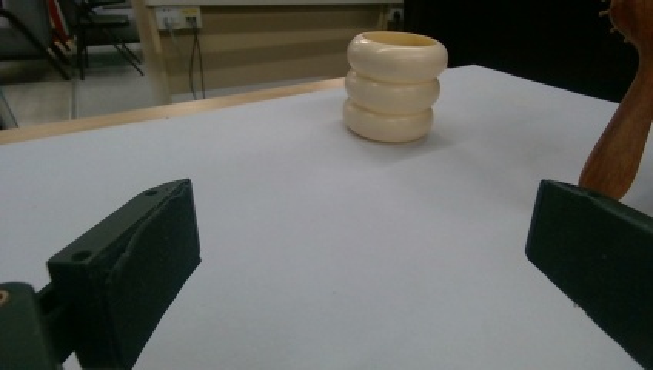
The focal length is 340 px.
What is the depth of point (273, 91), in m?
0.547
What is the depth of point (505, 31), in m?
1.081
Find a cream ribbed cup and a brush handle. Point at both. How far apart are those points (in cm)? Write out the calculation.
Cream ribbed cup: at (395, 85), depth: about 33.0 cm
Brush handle: at (615, 145), depth: about 22.6 cm
Difference across the image: about 14.8 cm
Depth difference = 33.0 - 22.6 = 10.4 cm
Distance = sqrt(difference across the image^2 + depth difference^2) = sqrt(14.8^2 + 10.4^2) = 18.1 cm
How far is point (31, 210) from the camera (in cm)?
24.7
